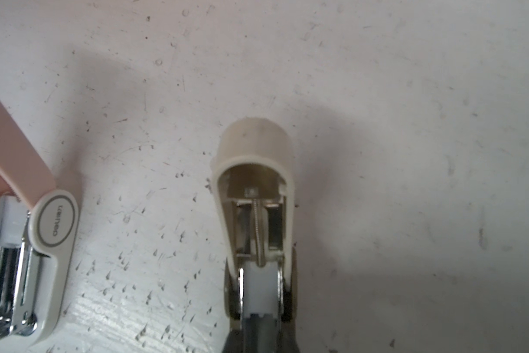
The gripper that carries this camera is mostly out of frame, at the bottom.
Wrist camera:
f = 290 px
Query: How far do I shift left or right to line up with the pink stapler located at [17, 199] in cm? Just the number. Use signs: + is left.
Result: 10.2
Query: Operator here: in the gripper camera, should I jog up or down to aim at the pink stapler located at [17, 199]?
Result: up
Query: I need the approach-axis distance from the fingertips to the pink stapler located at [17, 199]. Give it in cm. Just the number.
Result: 4.6
